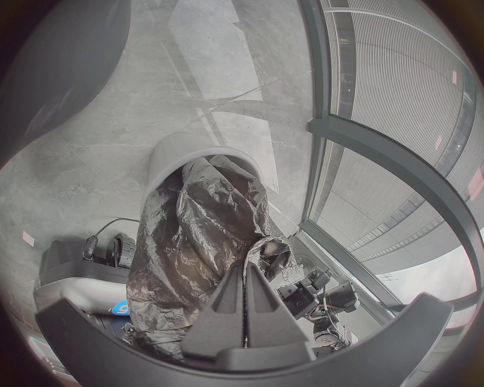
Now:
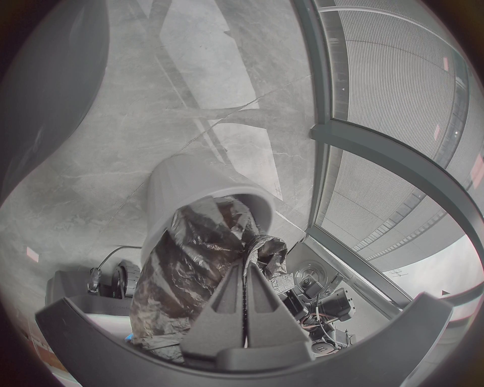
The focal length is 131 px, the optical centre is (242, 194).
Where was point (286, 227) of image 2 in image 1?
[278, 219]
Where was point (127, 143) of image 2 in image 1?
[136, 118]
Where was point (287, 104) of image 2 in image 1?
[285, 95]
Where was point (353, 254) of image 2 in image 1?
[344, 252]
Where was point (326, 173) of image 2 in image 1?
[322, 168]
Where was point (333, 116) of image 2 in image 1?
[335, 113]
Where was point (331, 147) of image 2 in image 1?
[329, 141]
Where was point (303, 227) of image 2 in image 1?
[296, 221]
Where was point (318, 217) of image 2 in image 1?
[313, 213]
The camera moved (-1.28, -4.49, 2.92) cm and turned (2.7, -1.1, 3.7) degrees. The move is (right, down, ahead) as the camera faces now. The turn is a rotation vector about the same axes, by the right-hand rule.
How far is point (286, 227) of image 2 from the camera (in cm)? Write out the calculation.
Match in image 1: (278, 219)
Lens distortion: small
With the camera's turn undone = (278, 219) rotated by (-2.7, 1.1, -3.7) degrees = (283, 223)
Shift in y = 223 - 227 = -4 px, too small to triangulate
Depth ≈ 107.5 cm
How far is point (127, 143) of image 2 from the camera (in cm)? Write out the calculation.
Match in image 1: (136, 118)
Lens distortion: too large to triangulate
Depth ≈ 22.1 cm
